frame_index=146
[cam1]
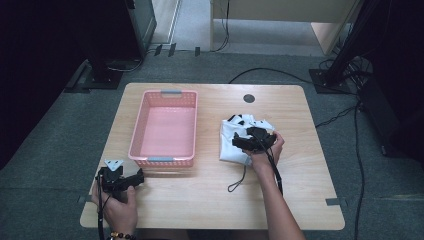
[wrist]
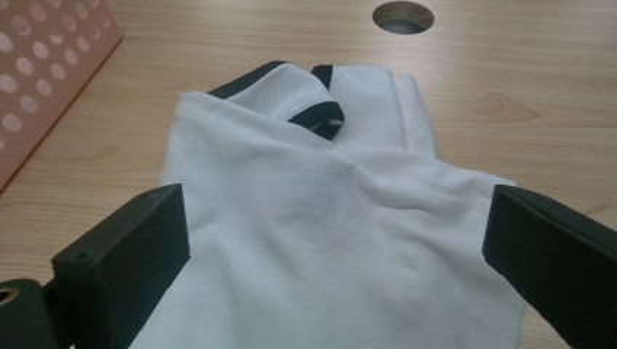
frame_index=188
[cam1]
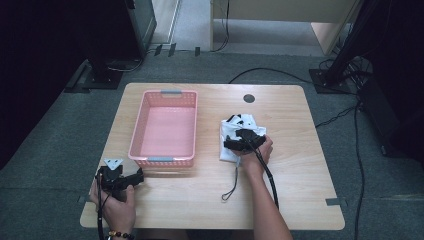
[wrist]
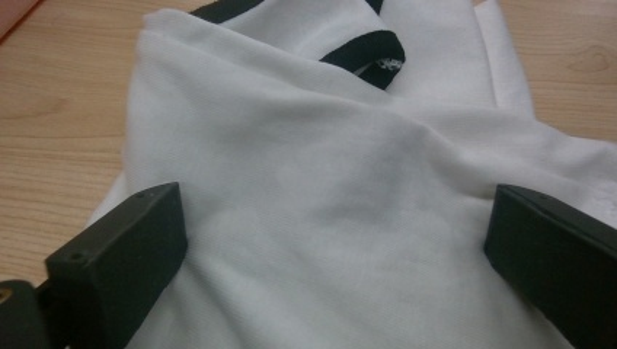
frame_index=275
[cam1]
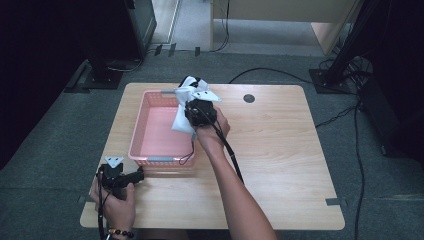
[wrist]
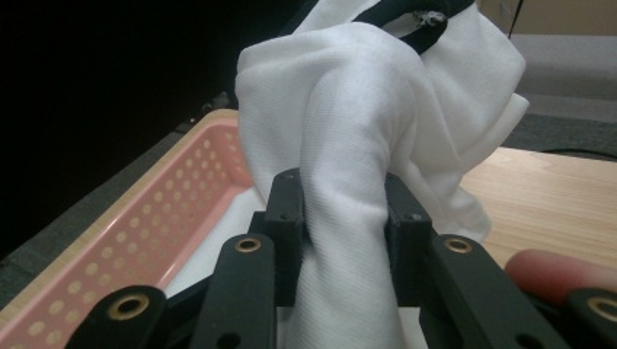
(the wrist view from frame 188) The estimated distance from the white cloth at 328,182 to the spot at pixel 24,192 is 11cm.
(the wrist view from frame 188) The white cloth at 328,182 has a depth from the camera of 8cm.
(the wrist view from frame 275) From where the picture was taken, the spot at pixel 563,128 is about 126cm away.
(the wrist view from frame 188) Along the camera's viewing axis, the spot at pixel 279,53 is 9cm out.
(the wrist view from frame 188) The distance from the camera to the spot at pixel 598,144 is 10cm.
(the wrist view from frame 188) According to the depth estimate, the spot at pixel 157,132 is 8cm from the camera.
